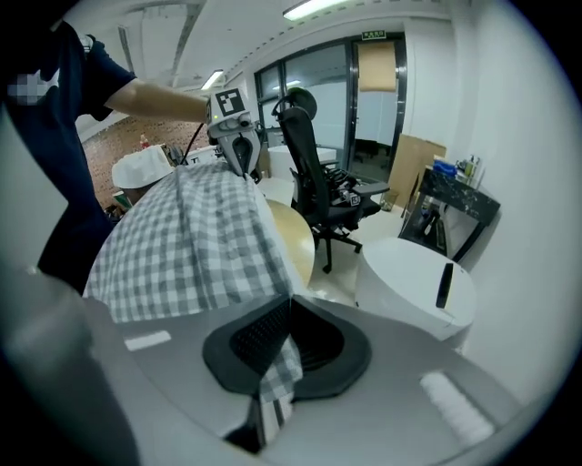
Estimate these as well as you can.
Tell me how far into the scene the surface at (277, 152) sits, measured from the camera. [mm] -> around 2474 millimetres
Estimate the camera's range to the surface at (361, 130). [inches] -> around 75.6 inches
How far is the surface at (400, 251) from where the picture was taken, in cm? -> around 61.0 centimetres
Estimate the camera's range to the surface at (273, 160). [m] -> around 2.675 metres
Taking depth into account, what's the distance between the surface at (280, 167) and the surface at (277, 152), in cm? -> around 31.1 centimetres
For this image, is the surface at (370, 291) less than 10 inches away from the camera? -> no
